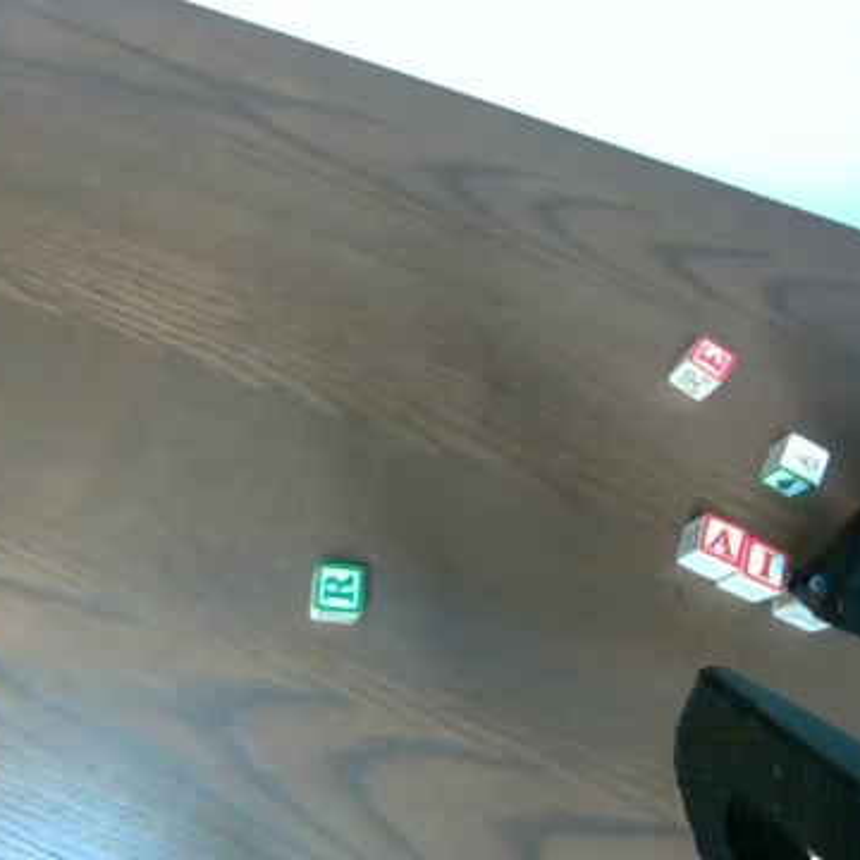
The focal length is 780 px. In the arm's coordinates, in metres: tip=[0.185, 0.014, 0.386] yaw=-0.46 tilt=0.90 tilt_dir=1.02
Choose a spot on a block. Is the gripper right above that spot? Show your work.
Block: at (340, 588)
Spot straight below the gripper: (237, 772)
Error right in the picture ≈ 0.056 m
Error up in the picture ≈ 0.103 m
Picture right, in the arm's axes = (cos(yaw), sin(yaw)) = (cos(-0.46), sin(-0.46)) = (0.896, -0.444)
Picture up, in the arm's axes = (-sin(yaw), cos(yaw)) = (0.444, 0.896)
Move = error right * picture right + error up * picture up = 0.056 * (0.896, -0.444) + 0.103 * (0.444, 0.896) = (0.096, 0.067) m
New position = tip + move = (0.185, 0.014) + (0.096, 0.067) = (0.281, 0.081) m
Distance to move = sqrt(0.096^2 + 0.067^2) = 0.117 m
Lined up (within 0.02 m)? 0.117 >= 0.02, so no
